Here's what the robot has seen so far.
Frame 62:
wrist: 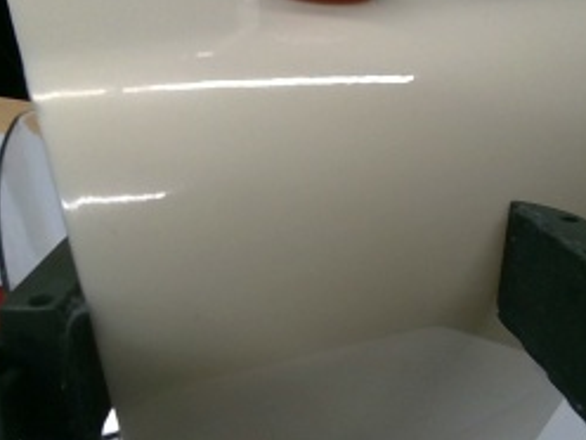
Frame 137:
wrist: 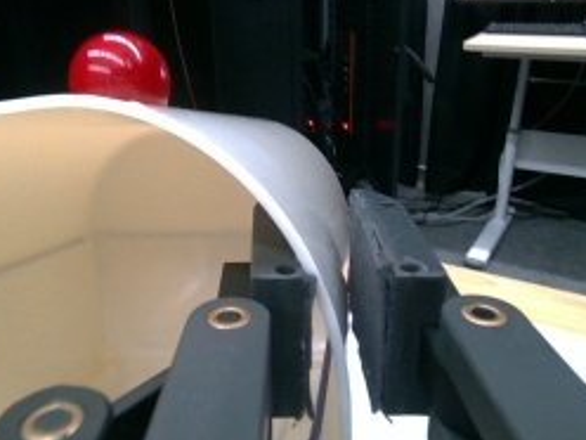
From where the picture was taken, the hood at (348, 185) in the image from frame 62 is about 3.1 in away.
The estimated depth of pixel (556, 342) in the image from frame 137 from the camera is 15.9 in.
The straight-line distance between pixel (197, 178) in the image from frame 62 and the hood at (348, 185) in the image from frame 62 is 0.9 in.
